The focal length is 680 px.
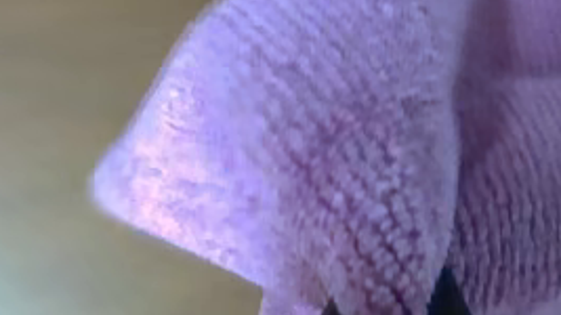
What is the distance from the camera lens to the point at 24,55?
0.29m

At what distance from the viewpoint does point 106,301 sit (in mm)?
292

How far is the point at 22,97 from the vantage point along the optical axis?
0.29 metres

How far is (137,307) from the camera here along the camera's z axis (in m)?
0.29
